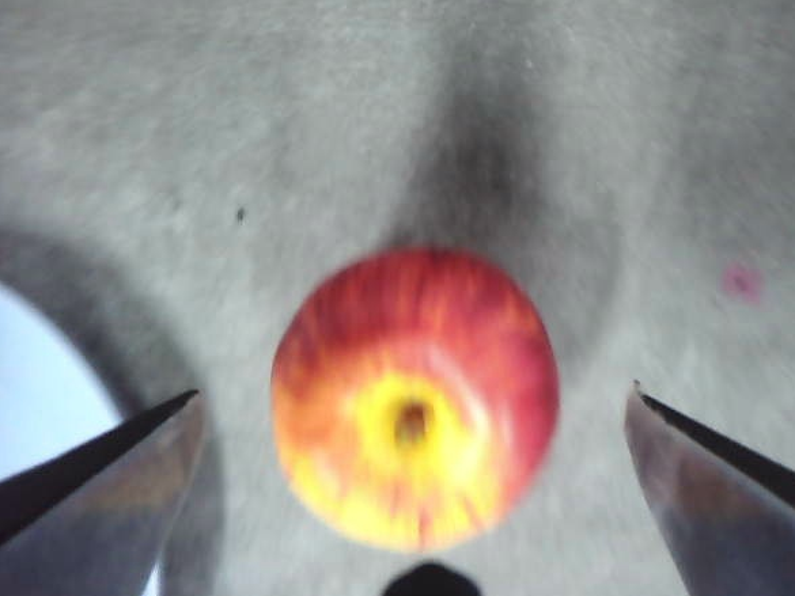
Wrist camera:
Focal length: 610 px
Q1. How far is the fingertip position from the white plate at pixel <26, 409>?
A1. The white plate at pixel <26, 409> sits 18.2 centimeters from the gripper's fingertips.

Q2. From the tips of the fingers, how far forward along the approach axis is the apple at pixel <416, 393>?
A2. The forward offset of the apple at pixel <416, 393> from the gripper's fingertips along the gripper's axis is 0.6 centimeters.

